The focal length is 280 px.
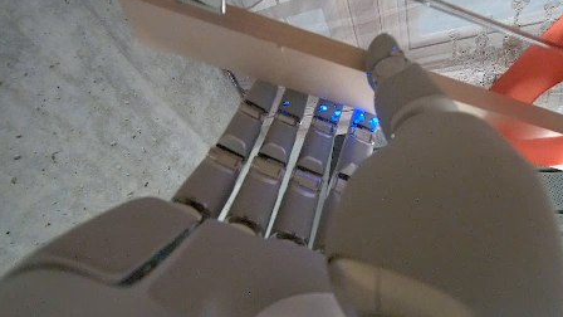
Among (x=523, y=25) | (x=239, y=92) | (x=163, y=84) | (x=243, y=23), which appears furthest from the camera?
(x=239, y=92)

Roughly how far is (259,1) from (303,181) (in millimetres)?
597

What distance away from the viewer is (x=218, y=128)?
2.662 ft

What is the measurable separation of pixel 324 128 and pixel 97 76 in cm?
54.2

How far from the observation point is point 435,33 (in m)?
0.552

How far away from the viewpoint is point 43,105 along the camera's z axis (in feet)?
1.557

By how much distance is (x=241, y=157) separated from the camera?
118 mm

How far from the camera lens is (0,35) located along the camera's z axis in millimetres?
441

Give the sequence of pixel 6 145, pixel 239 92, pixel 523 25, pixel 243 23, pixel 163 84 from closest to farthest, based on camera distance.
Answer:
pixel 243 23 < pixel 6 145 < pixel 523 25 < pixel 163 84 < pixel 239 92

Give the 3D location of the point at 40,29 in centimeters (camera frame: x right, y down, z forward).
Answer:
(-35.7, -17.8, 48.1)

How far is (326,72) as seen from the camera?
13.0 centimetres

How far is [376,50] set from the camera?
4.59 inches

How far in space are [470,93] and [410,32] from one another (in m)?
0.516

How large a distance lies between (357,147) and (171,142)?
0.608 metres

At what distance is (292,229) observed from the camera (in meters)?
0.112

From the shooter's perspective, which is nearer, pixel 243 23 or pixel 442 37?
pixel 243 23

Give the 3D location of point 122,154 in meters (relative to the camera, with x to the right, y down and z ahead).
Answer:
(-0.295, -0.006, 0.572)

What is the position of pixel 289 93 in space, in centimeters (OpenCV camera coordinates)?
(0.5, -3.0, 14.4)

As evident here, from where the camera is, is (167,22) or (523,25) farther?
(523,25)

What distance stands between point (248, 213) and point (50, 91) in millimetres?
518

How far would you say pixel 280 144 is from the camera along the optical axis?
0.426ft

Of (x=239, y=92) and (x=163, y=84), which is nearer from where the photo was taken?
(x=163, y=84)

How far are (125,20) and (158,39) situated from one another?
1.813ft
